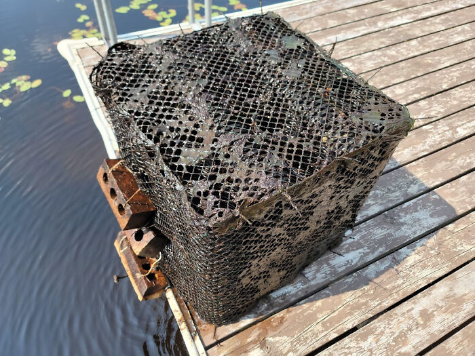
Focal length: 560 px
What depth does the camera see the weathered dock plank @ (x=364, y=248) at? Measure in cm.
137.7 cm.
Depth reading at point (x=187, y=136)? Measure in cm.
101.3 cm.
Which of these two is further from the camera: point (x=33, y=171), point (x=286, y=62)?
Point (x=33, y=171).
